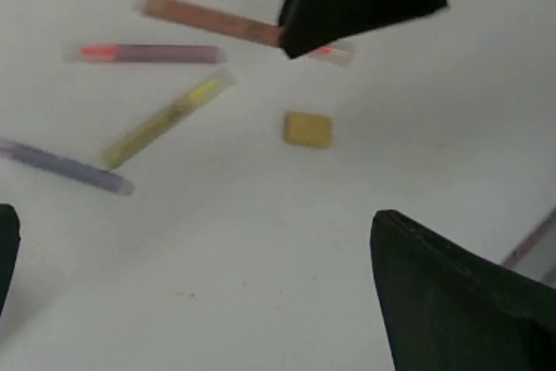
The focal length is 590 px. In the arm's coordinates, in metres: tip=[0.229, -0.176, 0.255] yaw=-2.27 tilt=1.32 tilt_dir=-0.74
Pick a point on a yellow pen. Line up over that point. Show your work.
Yellow pen: pixel (207, 90)
Spot straight below the gripper: (135, 338)
Offset right in the image ≈ 0.042 m
Offset up in the image ≈ 0.178 m
Image right, in the arm's axes = (cos(yaw), sin(yaw)) = (cos(-2.27), sin(-2.27)) = (-0.644, -0.765)
Image up, in the arm's axes = (-sin(yaw), cos(yaw)) = (0.765, -0.644)
Move = offset right · image right + offset up · image up = 0.042 · (-0.644, -0.765) + 0.178 · (0.765, -0.644) = (0.109, -0.147) m
Target = tip + move = (0.229, -0.176) + (0.109, -0.147) = (0.338, -0.323) m
Length of the move = √(0.109² + (-0.147)²) = 0.183 m
Lined up before the move (within 0.02 m)? 0.183 ≥ 0.02, so no
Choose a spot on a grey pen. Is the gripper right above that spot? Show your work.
Grey pen: pixel (33, 157)
Spot straight below the gripper: (135, 338)
Offset right in the image ≈ -0.075 m
Offset up in the image ≈ 0.114 m
Image right, in the arm's axes = (cos(yaw), sin(yaw)) = (cos(-2.27), sin(-2.27)) = (-0.644, -0.765)
Image up, in the arm's axes = (-sin(yaw), cos(yaw)) = (0.765, -0.644)
Move = offset right · image right + offset up · image up = -0.075 · (-0.644, -0.765) + 0.114 · (0.765, -0.644) = (0.136, -0.016) m
Target = tip + move = (0.229, -0.176) + (0.136, -0.016) = (0.365, -0.192) m
Length of the move = √(0.136² + (-0.016)²) = 0.137 m
Lined up (within 0.02 m)? 0.137 ≥ 0.02, so no
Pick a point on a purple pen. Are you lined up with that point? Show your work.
Purple pen: pixel (93, 53)
Spot straight below the gripper: (135, 338)
Offset right in the image ≈ -0.043 m
Offset up in the image ≈ 0.200 m
Image right, in the arm's axes = (cos(yaw), sin(yaw)) = (cos(-2.27), sin(-2.27)) = (-0.644, -0.765)
Image up, in the arm's axes = (-sin(yaw), cos(yaw)) = (0.765, -0.644)
Move = offset right · image right + offset up · image up = -0.043 · (-0.644, -0.765) + 0.200 · (0.765, -0.644) = (0.181, -0.096) m
Target = tip + move = (0.229, -0.176) + (0.181, -0.096) = (0.410, -0.272) m
Length of the move = √(0.181² + (-0.096)²) = 0.205 m
Lined up (within 0.02 m)? 0.205 ≥ 0.02, so no
